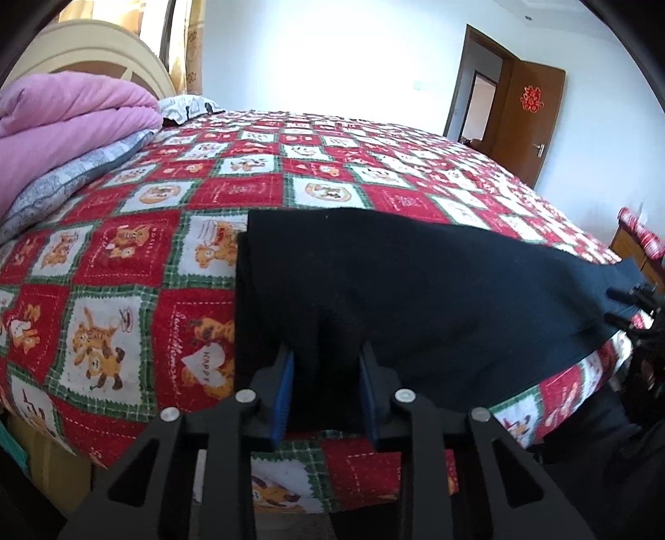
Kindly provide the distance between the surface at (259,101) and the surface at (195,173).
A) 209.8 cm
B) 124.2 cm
A)
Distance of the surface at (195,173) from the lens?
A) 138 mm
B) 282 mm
B)
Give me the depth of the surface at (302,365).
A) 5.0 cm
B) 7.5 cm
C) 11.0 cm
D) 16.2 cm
C)
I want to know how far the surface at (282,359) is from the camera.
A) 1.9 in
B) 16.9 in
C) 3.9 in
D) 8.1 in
C)
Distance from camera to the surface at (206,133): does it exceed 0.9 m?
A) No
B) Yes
A)
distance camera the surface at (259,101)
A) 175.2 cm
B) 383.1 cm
A)
